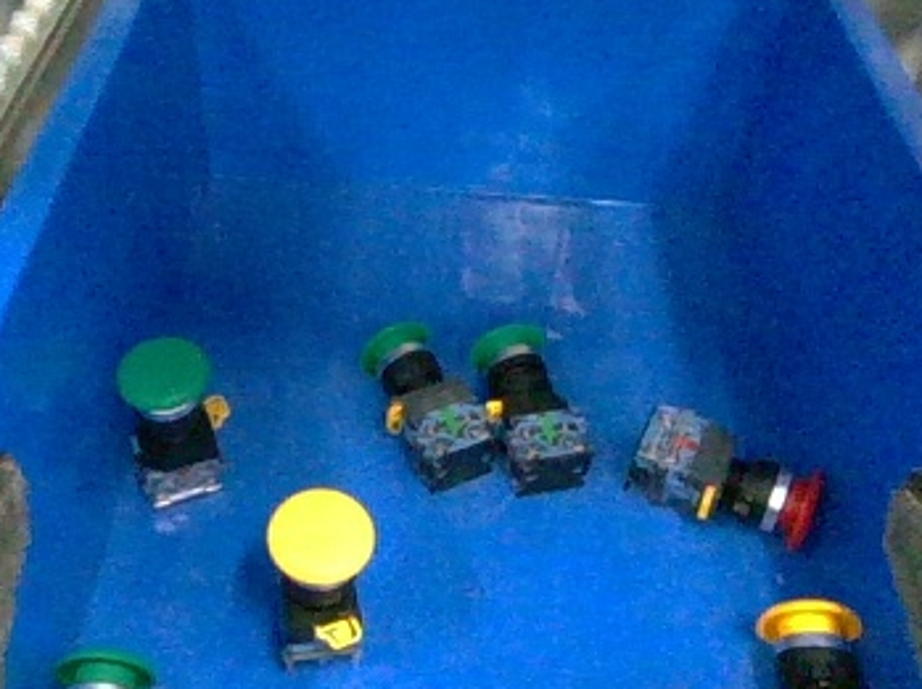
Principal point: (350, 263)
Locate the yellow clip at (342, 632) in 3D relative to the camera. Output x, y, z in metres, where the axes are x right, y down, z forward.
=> [-0.003, 0.142, 0.406]
